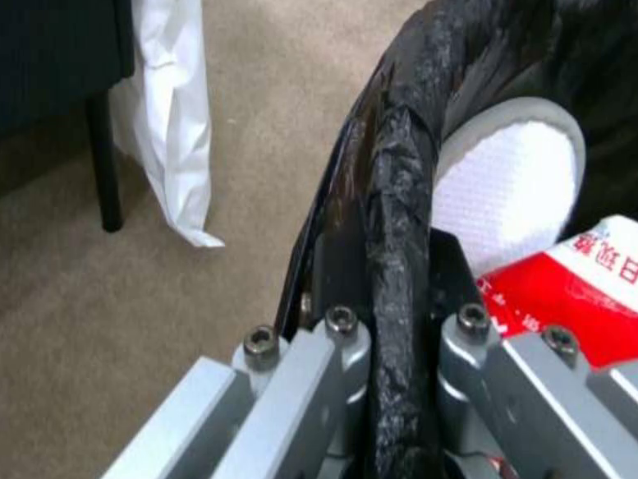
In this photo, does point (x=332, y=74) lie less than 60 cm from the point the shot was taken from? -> no
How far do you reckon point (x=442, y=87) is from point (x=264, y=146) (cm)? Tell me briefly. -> 65.4 cm
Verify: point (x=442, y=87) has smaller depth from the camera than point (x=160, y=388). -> yes
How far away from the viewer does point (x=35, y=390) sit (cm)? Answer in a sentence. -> The depth is 46.4 cm.
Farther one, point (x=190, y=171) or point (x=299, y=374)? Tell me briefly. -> Probably point (x=190, y=171).
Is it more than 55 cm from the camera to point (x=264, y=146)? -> yes
